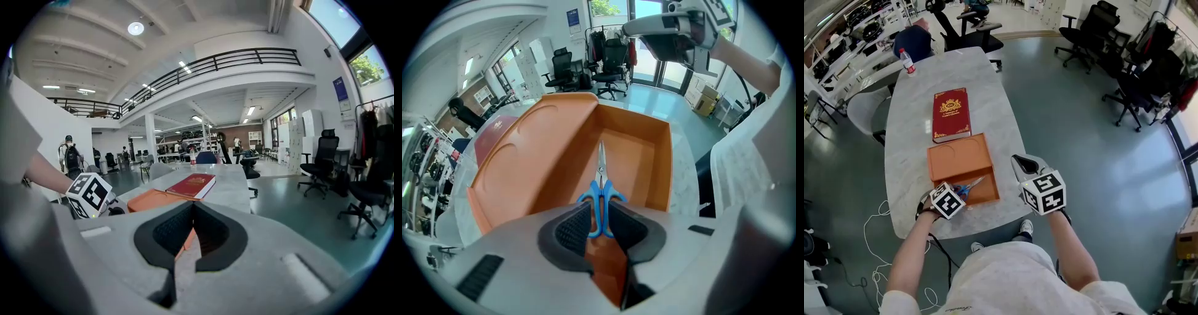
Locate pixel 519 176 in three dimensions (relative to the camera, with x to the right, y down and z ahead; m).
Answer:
(-0.091, 0.023, 0.086)

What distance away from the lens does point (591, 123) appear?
15.8 centimetres

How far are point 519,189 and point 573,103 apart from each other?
0.506ft

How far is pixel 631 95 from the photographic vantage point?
1.73m

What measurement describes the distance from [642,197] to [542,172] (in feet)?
0.44

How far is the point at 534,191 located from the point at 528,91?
497.3 cm

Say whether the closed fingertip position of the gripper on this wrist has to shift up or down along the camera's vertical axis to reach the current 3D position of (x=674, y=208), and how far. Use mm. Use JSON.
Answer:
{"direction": "down", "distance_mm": 30}

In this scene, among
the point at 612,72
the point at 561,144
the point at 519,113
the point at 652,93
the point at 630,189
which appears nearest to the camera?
the point at 561,144

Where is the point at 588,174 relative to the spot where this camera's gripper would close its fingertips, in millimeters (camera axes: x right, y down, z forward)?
(-25, -25, 36)

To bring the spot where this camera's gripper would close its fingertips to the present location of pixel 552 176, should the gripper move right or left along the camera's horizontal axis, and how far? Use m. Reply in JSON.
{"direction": "left", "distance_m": 0.060}

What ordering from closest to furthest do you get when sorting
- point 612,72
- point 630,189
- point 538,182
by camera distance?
point 538,182 → point 630,189 → point 612,72

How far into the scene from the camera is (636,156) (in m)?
0.16

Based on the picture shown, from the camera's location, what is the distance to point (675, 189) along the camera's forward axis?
0.418 feet

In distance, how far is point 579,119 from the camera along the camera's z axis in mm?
125

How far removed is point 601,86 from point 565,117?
9.064 feet

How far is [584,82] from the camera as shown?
200.1cm

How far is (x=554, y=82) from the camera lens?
1475 mm

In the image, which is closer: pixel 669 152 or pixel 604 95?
pixel 669 152

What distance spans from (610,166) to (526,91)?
509.4cm

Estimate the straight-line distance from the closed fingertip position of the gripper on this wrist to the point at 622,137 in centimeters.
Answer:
12.1

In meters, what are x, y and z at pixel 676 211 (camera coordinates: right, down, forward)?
(0.123, 0.088, 0.109)

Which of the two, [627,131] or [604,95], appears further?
[604,95]

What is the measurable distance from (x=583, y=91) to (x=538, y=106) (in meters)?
2.54

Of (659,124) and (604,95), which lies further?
(604,95)

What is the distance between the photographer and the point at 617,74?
1366mm

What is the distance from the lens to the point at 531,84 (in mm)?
2294

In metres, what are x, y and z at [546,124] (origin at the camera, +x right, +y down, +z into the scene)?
(-0.081, -0.049, 0.127)
